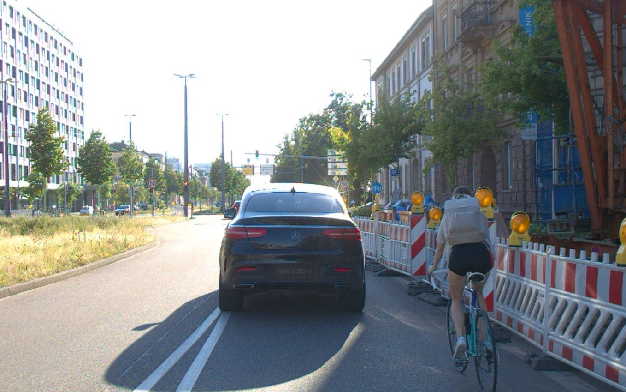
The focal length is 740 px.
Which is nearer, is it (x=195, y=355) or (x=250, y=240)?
(x=195, y=355)

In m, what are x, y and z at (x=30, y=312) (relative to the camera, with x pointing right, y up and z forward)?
(-3.83, -1.50, 10.11)

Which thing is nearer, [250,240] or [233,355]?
[233,355]

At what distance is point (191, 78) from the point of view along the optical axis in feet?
221

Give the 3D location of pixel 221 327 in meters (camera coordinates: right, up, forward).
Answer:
(-1.10, -1.51, 8.97)

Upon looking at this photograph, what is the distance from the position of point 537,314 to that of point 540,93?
9.81 metres

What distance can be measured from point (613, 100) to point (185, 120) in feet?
196

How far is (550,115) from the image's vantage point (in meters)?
16.9

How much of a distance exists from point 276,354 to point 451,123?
18332 millimetres

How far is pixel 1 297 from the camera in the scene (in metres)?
11.2

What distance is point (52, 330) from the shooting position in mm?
8701

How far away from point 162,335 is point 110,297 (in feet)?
12.0

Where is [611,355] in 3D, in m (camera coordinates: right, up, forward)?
(2.41, -1.23, 6.00)

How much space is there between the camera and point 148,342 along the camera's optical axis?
26.1 feet

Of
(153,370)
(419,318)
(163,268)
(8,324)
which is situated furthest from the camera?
(163,268)

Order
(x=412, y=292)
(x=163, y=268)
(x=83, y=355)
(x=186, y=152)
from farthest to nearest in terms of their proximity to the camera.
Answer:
(x=186, y=152)
(x=163, y=268)
(x=412, y=292)
(x=83, y=355)

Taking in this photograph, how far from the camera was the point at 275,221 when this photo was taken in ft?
30.7

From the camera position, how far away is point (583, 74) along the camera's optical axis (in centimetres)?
902

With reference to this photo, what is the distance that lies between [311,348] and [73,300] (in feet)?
16.7

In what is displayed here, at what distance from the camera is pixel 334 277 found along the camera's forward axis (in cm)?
928

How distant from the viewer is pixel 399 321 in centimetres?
957

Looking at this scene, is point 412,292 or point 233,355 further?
point 412,292

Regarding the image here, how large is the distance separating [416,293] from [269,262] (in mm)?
4059
